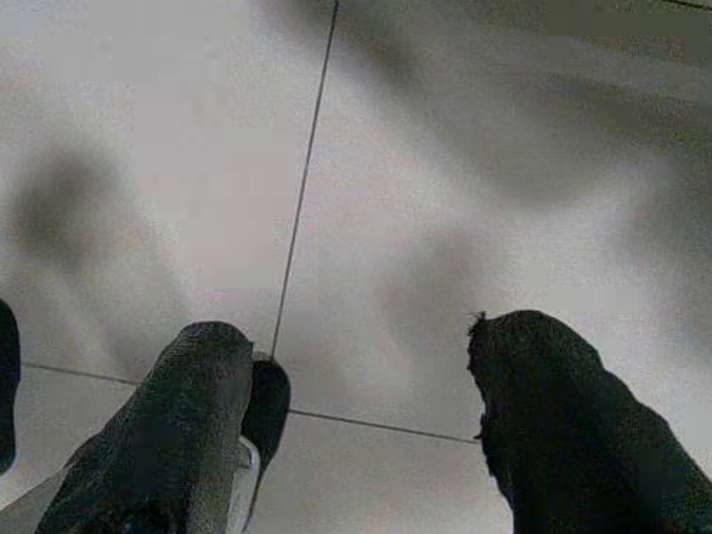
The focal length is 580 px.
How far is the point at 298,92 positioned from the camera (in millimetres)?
669

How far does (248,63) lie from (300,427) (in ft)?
1.369

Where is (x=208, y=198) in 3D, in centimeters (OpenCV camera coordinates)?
(-16.7, -7.7, 64.7)

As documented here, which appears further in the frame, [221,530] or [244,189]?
[244,189]

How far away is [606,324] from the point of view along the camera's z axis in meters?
0.689

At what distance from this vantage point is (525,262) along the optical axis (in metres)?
0.680

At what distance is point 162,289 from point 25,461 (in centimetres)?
24.1

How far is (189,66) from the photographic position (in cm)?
66.2

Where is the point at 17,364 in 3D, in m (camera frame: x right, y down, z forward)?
(-0.370, 0.106, 0.607)

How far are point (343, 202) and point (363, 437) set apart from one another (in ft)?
0.864

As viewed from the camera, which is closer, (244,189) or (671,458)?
(671,458)

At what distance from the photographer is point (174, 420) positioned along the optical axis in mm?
69

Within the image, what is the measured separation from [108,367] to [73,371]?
0.039 metres

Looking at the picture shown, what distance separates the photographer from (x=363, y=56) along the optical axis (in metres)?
0.681

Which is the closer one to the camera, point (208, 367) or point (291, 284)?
point (208, 367)

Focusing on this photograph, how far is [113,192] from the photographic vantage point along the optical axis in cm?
63.7

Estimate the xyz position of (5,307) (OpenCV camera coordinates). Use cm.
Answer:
(-38.7, 4.4, 61.2)

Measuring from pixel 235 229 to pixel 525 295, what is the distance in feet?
1.105

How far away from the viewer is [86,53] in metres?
0.653

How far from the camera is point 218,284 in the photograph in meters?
0.639

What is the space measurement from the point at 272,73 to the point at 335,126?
0.095 meters
